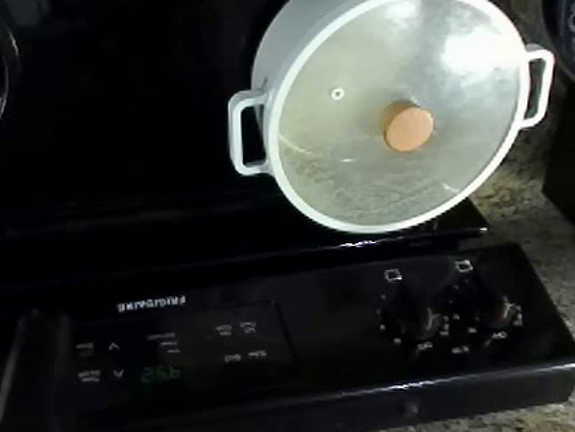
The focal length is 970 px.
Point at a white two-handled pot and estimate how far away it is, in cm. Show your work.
Pixel: (400, 80)
Edges: (269, 26), (493, 170)
Size in the image = sqrt((493 - 269)^2 + (170 - 26)^2) = 266 px
Physical size ≈ 24.1 cm
Depth = focal length * physical size / size in the image = 970 * 24.1 / 266 = 87.9 cm
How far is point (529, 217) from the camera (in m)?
1.16
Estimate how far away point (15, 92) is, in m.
0.89
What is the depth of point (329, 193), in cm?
87.2
